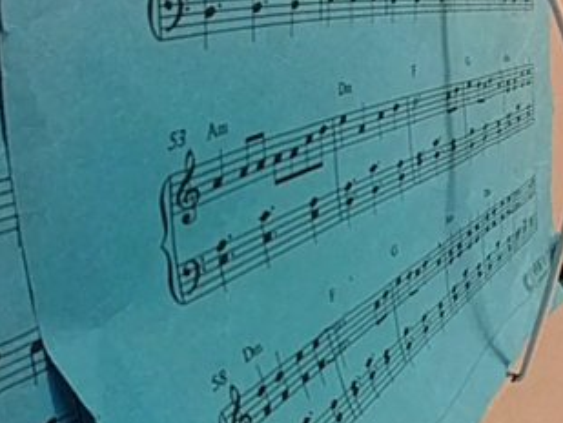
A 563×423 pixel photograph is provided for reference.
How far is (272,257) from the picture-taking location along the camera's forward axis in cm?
11.1

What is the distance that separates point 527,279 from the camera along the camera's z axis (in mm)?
220

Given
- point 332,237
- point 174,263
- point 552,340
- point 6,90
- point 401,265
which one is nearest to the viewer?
point 6,90

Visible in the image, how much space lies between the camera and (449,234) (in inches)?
6.60

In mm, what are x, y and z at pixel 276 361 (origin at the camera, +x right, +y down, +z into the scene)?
(-1, 28, 114)

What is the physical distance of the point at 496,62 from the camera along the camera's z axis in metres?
0.190

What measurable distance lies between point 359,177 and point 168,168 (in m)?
0.054

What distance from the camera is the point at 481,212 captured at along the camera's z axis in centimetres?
18.5

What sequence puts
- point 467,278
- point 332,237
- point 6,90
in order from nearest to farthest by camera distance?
point 6,90 < point 332,237 < point 467,278

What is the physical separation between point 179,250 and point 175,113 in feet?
0.068

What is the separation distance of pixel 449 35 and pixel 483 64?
0.026 meters

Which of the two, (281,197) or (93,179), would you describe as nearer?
(93,179)

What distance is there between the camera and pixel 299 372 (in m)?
0.119

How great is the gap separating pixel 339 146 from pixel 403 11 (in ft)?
0.135

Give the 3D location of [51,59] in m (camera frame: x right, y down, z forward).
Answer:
(-0.027, -0.018, 0.068)

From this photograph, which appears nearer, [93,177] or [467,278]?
[93,177]

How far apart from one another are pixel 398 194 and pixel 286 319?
0.046 metres

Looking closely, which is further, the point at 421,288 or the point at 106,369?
the point at 421,288

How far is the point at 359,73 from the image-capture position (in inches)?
5.03

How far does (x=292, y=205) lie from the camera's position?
0.375 feet

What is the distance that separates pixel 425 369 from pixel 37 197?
0.119m

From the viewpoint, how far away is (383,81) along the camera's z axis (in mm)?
135

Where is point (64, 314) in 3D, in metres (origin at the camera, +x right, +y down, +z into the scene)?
(-0.028, 0.013, 0.076)
